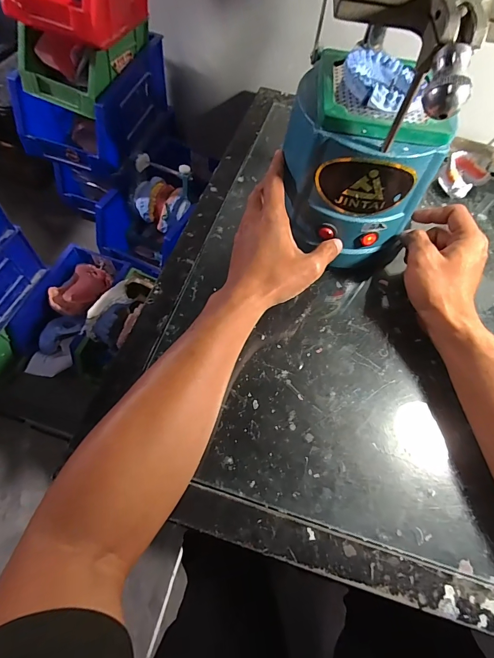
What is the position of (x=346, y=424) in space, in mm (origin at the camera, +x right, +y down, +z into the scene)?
(95, 91, 326)

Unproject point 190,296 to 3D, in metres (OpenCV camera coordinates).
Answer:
(-0.062, -0.036, 0.376)

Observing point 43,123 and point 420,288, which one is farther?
point 43,123

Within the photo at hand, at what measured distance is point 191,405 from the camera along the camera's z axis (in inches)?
10.51

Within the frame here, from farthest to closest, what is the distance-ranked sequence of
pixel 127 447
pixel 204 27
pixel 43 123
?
pixel 204 27 > pixel 43 123 > pixel 127 447

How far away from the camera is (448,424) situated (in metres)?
0.329

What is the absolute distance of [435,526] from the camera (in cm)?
29.3

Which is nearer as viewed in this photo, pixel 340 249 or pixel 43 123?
pixel 340 249

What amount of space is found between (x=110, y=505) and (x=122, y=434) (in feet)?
0.148

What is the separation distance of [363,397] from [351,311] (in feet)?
0.320

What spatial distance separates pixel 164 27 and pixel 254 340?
52.8 cm

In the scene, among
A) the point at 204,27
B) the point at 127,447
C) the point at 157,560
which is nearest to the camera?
the point at 127,447

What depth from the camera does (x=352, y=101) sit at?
0.986ft

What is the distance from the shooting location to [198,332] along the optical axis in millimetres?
287

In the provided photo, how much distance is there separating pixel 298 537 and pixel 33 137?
591mm

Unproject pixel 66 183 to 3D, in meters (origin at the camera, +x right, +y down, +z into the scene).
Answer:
(-0.311, -0.251, 0.589)

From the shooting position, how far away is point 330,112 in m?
0.287

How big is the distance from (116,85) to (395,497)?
596 mm

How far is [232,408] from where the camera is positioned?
1.070 feet

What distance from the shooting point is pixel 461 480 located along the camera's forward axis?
310mm

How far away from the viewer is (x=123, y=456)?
23.4 centimetres

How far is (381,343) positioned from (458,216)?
14.9cm

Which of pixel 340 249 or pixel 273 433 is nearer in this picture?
pixel 273 433
